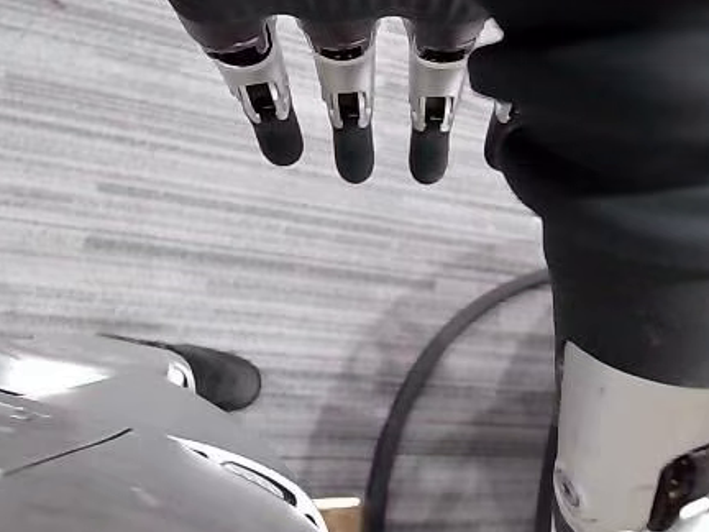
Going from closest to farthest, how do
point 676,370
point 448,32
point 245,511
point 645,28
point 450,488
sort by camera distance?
point 645,28, point 676,370, point 448,32, point 245,511, point 450,488

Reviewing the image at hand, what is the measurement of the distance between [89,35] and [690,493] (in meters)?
0.79

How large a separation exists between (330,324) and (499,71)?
1.877ft

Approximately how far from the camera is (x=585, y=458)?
0.09 m

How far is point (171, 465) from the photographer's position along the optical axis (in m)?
0.18

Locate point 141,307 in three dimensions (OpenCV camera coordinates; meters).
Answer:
(-0.239, 0.049, 0.591)

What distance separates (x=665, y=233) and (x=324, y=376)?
0.57 meters

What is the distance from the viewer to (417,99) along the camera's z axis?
0.548 feet

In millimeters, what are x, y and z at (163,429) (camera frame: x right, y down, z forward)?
(-89, 77, 239)

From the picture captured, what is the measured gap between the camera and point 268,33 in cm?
12.4

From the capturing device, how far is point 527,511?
1.966ft

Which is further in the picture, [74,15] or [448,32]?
[74,15]

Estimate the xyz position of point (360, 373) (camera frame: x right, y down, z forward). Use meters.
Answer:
(0.008, 0.135, 0.614)

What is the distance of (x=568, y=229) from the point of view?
67 millimetres

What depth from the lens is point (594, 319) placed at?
7.3 centimetres

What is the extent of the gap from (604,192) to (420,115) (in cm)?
12.1

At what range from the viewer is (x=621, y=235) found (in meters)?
0.06

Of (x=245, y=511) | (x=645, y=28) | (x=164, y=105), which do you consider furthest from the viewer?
(x=164, y=105)

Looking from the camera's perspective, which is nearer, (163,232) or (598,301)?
(598,301)

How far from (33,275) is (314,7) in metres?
0.60

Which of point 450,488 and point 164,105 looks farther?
point 164,105

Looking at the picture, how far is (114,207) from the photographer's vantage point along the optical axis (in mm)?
623
